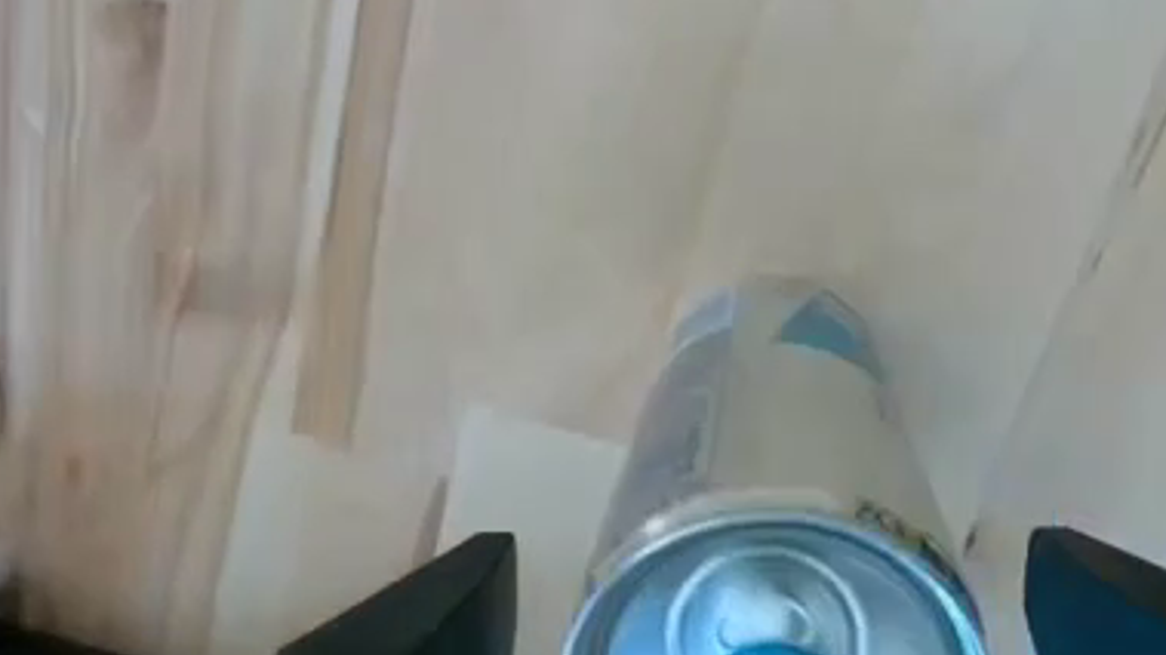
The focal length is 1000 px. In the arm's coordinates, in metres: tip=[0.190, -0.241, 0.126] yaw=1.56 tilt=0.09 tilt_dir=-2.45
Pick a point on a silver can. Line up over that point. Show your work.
Silver can: pixel (776, 616)
Where the gripper would land: (781, 568)
Error right in the picture: about 0.000 m
Error up in the picture: about -0.005 m
Picture right, in the arm's axes = (cos(yaw), sin(yaw)) = (cos(1.56), sin(1.56)) = (0.011, 1.000)
Picture up, in the arm's axes = (-sin(yaw), cos(yaw)) = (-1.000, 0.011)
Move = error right * picture right + error up * picture up = 0.000 * (0.011, 1.000) + (-0.005) * (-1.000, 0.011) = (0.005, 0.000) m
Goal = tip + move = (0.190, -0.241) + (0.005, 0.000) = (0.195, -0.241) m
Length of the move = sqrt(0.005^2 + 0.000^2) = 0.005 m
Lined up before moving (within 0.02 m)? 0.005 < 0.02, so yes
